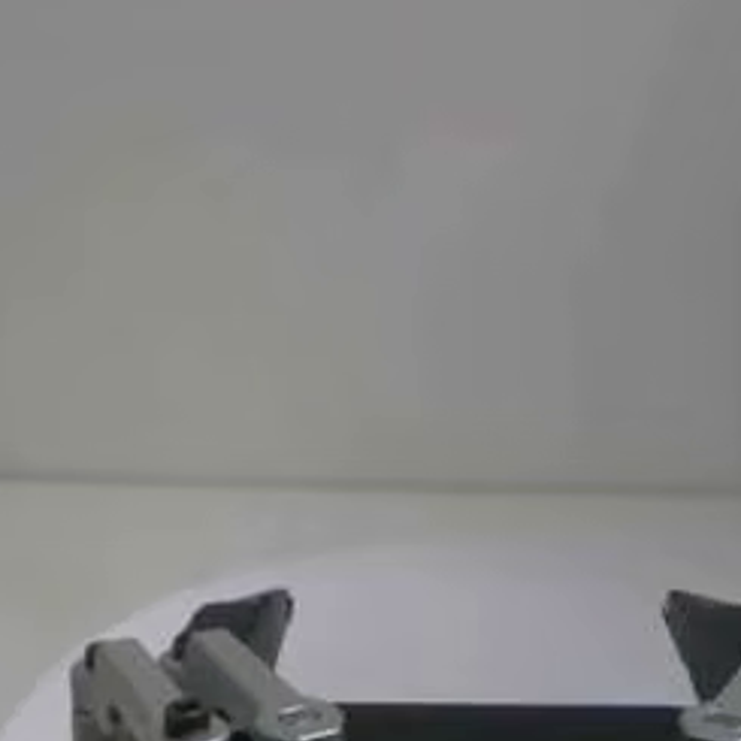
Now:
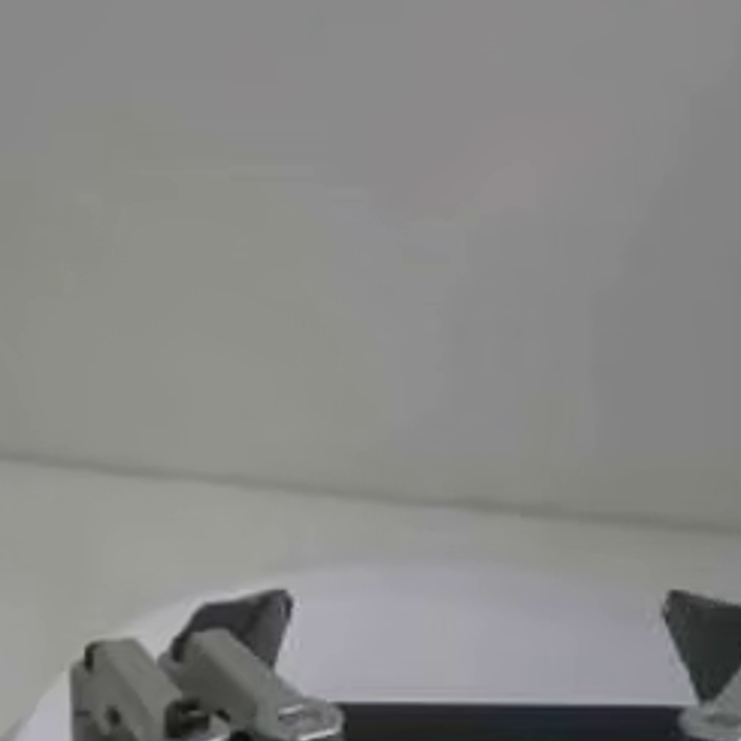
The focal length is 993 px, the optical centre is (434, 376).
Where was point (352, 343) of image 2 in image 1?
[327, 335]
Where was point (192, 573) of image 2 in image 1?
[181, 571]
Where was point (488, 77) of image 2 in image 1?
[437, 61]
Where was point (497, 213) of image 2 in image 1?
[458, 195]
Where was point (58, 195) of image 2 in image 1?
[27, 213]
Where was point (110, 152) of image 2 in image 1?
[73, 167]
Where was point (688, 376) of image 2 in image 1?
[660, 341]
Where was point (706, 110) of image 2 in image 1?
[655, 76]
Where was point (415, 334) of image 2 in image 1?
[388, 321]
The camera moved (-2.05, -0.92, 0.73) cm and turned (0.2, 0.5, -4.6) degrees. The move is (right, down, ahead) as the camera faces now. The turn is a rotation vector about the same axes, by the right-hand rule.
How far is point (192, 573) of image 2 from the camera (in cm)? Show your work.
Same point in image 1: (181, 571)
Lens distortion: small
With the camera's turn undone = (181, 571) rotated by (-0.2, -0.5, 4.6) degrees = (157, 554)
Shift in x = 157 − 192 = -35 px
Pixels from centre = 157 − 434 = -277 px
Depth = (focal length × move right − pixels from centre × move ahead) ÷ shift = (993 × (-2.05) − (-277) × 0.73) ÷ (-35) = (-2035.65 − (-202.21)) ÷ (-35) = -1833.44 ÷ (-35) = 52.4 cm
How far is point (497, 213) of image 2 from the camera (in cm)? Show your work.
Same point in image 1: (458, 195)
Lens distortion: small
With the camera's turn undone = (458, 195) rotated by (-0.2, -0.5, 4.6) degrees = (464, 201)
Shift in x = 464 − 497 = -33 px
Pixels from centre = 464 − 434 = 30 px
Depth = (focal length × move right − pixels from centre × move ahead) ÷ shift = (993 × (-2.05) − 30 × 0.73) ÷ (-33) = (-2035.65 − 21.9) ÷ (-33) = -2057.55 ÷ (-33) = 62.4 cm
